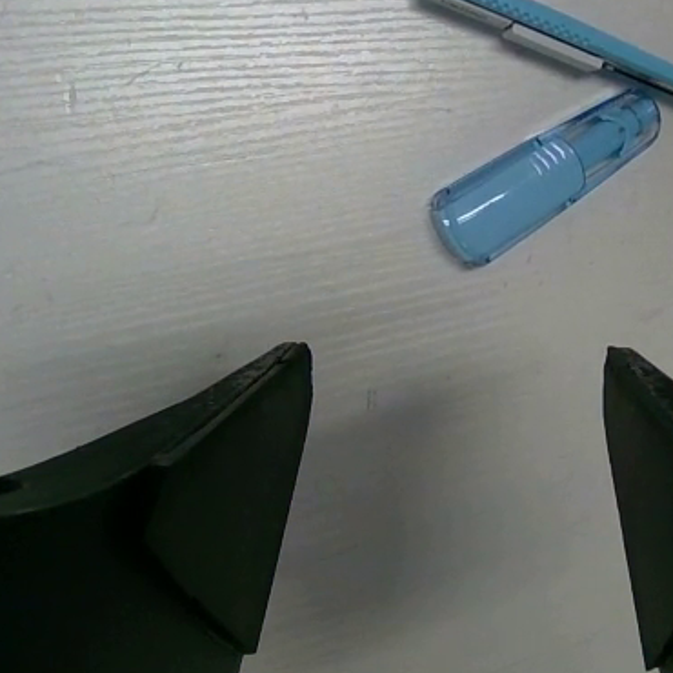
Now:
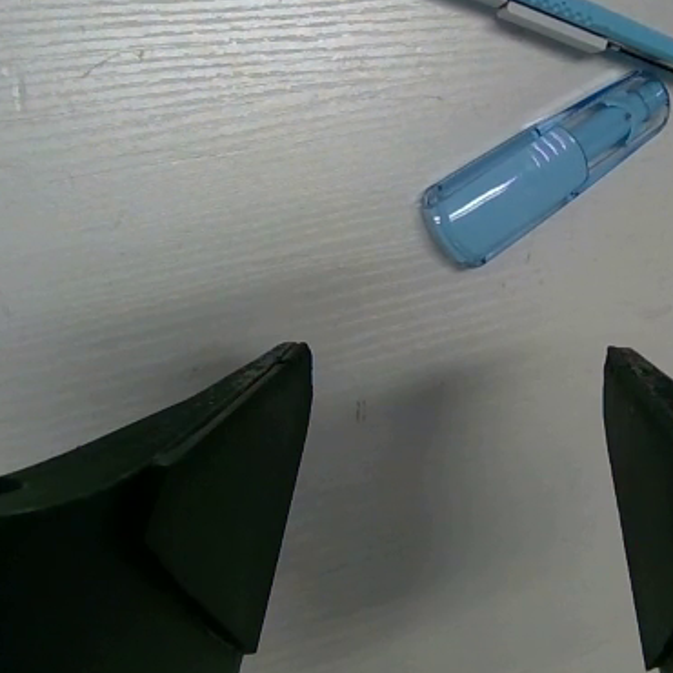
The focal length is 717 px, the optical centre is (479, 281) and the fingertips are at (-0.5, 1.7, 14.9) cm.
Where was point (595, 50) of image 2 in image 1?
[592, 69]
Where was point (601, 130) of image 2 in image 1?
[597, 141]
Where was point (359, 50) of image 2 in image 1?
[376, 65]
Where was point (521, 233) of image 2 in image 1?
[522, 236]
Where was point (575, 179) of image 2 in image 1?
[573, 186]
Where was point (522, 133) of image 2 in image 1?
[525, 143]
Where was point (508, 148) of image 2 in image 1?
[511, 156]
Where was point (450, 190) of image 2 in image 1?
[457, 194]
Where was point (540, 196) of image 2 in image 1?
[541, 202]
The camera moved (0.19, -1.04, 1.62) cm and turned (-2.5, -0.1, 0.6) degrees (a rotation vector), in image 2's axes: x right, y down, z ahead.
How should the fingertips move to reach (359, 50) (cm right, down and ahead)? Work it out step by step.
In image 1: (376, 65)
Lens distortion: small
Without the rotation = (376, 65) rotated by (2.5, 0.1, -0.6) degrees = (373, 32)
Shift in y = 32 - 50 = -18 px
Pixels from centre = 32 - 281 = -249 px
Depth = (focal length * move down - pixels from centre * move ahead) / shift = (717 * (-1.04) - (-249) * 1.62) / (-18) = (-745.68 - (-403.38)) / (-18) = -342.3 / (-18) = 19.0 cm
Right of the camera = (x - centre x) * depth / focal length = (359 - 479) * 19.0 / 717 = -3.2 cm
Down from the camera = (y - centre y) * depth / focal length = (50 - 281) * 19.0 / 717 = -6.1 cm
Offset = (right, down, depth) - fingertips = (-3.2, -6.1, 19.0) - (-0.5, 1.7, 14.9) = (-2.7, -7.8, 4.1) cm
Is that point where the fingertips would close? no
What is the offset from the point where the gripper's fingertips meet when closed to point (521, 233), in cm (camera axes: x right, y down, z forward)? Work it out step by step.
In image 1: (522, 236)
Lens distortion: small
Without the rotation = (522, 236) rotated by (2.5, 0.1, -0.6) degrees = (523, 204)
Shift in y = 204 - 233 = -29 px
Pixels from centre = 204 - 281 = -77 px
Depth = (focal length * move down - pixels from centre * move ahead) / shift = (717 * (-1.04) - (-77) * 1.62) / (-29) = (-745.68 - (-124.74)) / (-29) = -620.94 / (-29) = 21.4 cm
Right of the camera = (x - centre x) * depth / focal length = (521 - 479) * 21.4 / 717 = 1.3 cm
Down from the camera = (y - centre y) * depth / focal length = (233 - 281) * 21.4 / 717 = -1.4 cm
Offset = (right, down, depth) - fingertips = (1.3, -1.4, 21.4) - (-0.5, 1.7, 14.9) = (1.8, -3.1, 6.5) cm
Is that point where the fingertips would close? no
